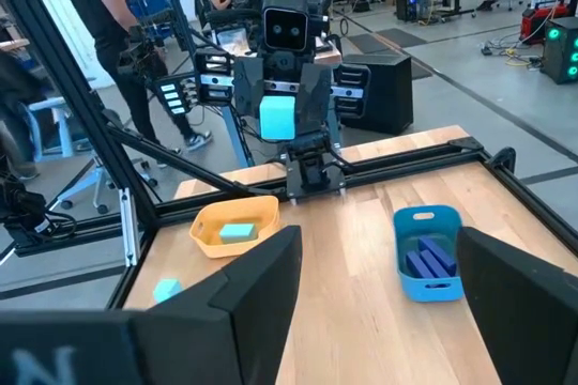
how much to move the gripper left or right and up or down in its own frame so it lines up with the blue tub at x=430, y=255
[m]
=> Shift 0.124 metres right and 0.222 metres down.
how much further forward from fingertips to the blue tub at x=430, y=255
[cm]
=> 36.3 centimetres or so.
